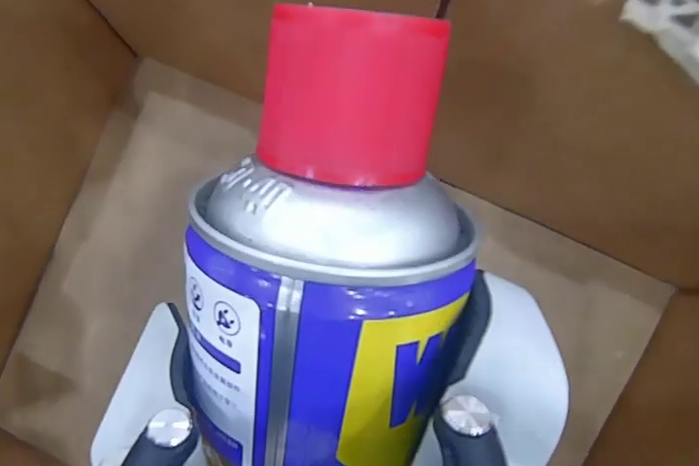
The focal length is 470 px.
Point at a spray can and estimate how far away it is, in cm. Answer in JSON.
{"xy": [328, 259], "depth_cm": 8.3}
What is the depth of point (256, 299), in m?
0.085
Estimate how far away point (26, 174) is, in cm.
21.2
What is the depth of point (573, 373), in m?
0.227
